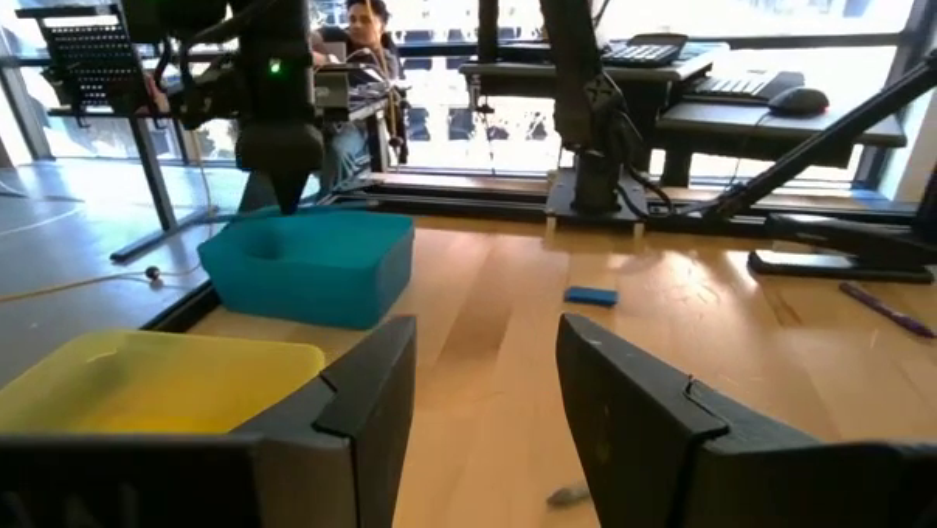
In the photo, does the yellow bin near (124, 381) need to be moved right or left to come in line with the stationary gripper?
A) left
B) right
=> B
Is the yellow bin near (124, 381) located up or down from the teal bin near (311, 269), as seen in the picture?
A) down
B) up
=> A
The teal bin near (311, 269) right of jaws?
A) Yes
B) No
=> B
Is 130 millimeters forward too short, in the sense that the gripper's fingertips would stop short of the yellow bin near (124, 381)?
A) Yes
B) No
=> A
